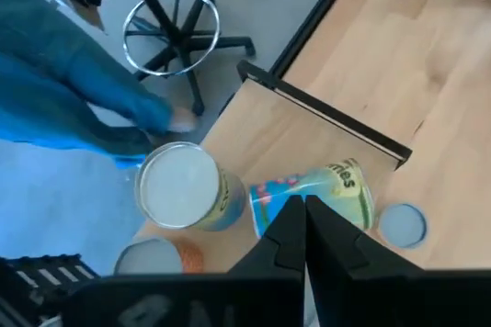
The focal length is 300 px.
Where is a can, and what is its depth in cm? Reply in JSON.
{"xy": [188, 192], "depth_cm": 22.7}
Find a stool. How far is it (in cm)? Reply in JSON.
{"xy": [187, 40], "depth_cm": 133.0}
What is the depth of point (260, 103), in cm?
34.3
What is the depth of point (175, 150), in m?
0.238
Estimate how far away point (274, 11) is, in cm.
144.3
